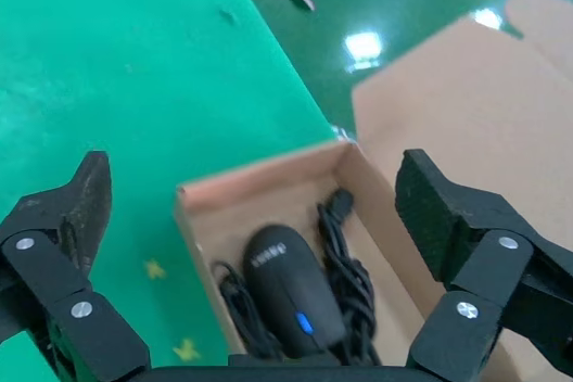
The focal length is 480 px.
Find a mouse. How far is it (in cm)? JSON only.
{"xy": [289, 287], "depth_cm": 37.7}
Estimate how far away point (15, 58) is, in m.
0.510
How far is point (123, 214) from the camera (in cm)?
43.2
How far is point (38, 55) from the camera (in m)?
0.520
